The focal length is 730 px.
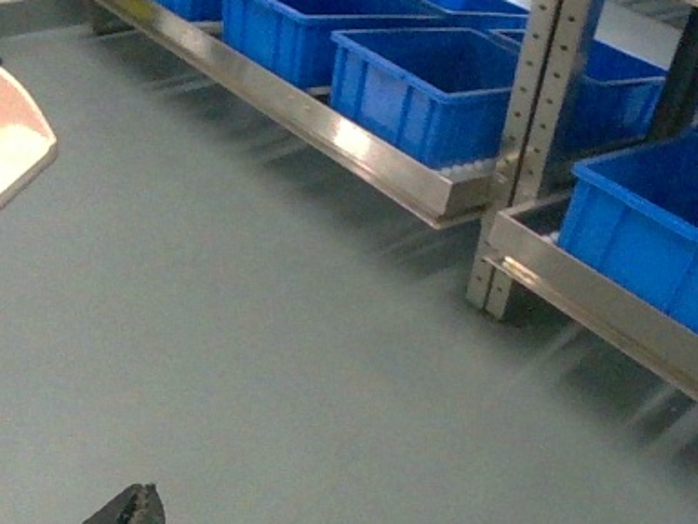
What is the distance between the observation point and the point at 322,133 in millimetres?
1707

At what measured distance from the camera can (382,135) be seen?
1600mm

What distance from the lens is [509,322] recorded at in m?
1.722

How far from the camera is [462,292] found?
71.07 inches

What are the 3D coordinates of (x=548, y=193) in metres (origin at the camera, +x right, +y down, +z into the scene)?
(0.407, -0.139, 1.488)

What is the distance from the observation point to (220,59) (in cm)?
196.6

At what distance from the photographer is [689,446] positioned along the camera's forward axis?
143.4cm

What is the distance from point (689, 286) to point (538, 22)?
1.764ft

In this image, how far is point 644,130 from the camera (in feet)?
6.592

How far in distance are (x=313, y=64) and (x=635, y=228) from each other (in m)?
0.909

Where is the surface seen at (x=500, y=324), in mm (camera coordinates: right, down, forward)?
(361, 150, 1714)

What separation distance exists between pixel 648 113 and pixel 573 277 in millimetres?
906

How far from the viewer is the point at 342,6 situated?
218.3 cm

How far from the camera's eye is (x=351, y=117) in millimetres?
1666

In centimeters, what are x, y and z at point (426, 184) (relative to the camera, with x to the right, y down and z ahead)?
(15.7, -15.5, 149.0)

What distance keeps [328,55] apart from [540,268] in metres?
0.785

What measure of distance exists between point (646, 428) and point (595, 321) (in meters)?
0.363
